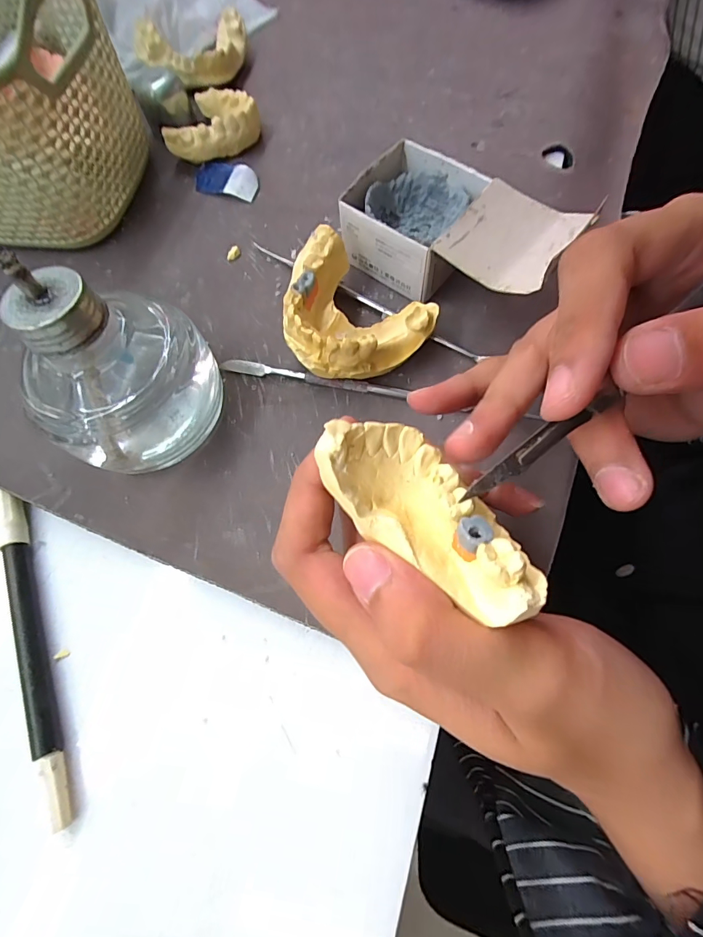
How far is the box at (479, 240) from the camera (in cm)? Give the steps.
Edge pixels: (339, 197), (544, 279)
Actual size ~ 10.8 cm
Apparent size = sqrt((544 - 339)**2 + (279 - 197)**2) = 221 px
Focal length ~ 420 px
Depth = focal length * actual size / apparent size = 420 * 10.8 / 221 = 20.5 cm
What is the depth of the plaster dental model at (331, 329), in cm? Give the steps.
Edge pixels: (297, 254), (422, 345)
Actual size ~ 7.2 cm
Apparent size = sqrt((422 - 297)**2 + (345 - 254)**2) = 155 px
Depth = focal length * actual size / apparent size = 420 * 7.2 / 155 = 19.5 cm
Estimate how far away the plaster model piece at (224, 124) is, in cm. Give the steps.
Edge pixels: (161, 130), (261, 130)
Actual size ~ 6.2 cm
Apparent size = 261 - 161 = 100 px
Depth = focal length * actual size / apparent size = 420 * 6.2 / 100 = 26.0 cm
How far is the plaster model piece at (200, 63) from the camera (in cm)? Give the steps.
Edge pixels: (135, 48), (246, 48)
Actual size ~ 7.7 cm
Apparent size = 246 - 135 = 111 px
Depth = focal length * actual size / apparent size = 420 * 7.7 / 111 = 29.1 cm
